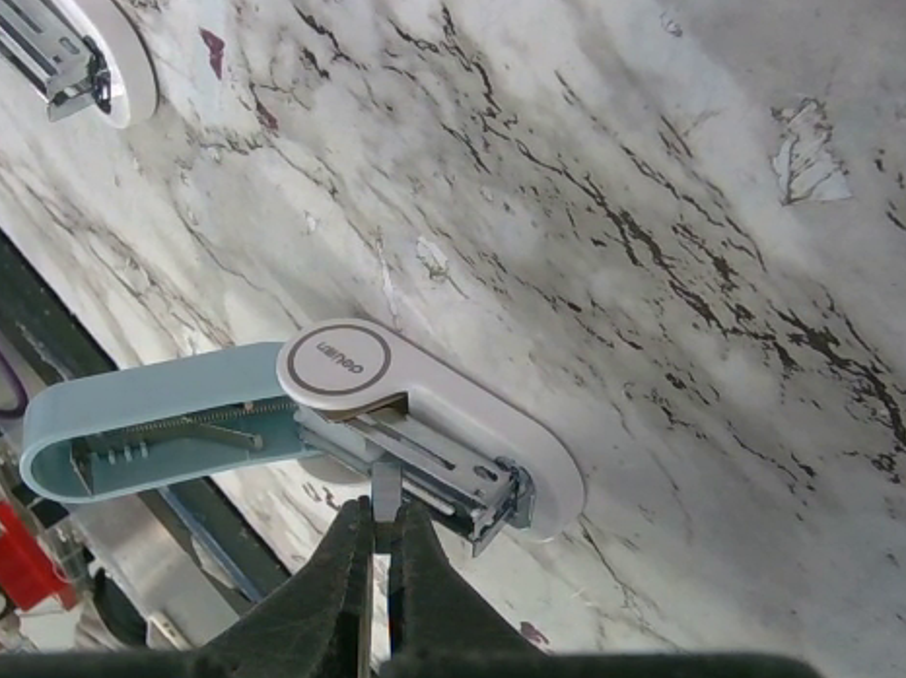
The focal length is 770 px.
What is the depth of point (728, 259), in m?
0.10
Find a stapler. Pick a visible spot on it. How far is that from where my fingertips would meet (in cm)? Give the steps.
Where the fingertips would meet: at (394, 517), depth ≈ 14.9 cm
Stapler: at (350, 393), depth ≈ 15.1 cm
Ahead = object depth - fingertip depth = 15.1 - 14.9 = 0.2 cm
Right of the fingertips ≈ -0.9 cm
Down from the fingertips ≈ -2.4 cm
Distance = √(ahead² + right² + down²) = √(0.2² + (-0.9)² + (-2.4)²) = 2.6 cm
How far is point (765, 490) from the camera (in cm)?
11.4
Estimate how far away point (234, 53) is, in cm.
14.6
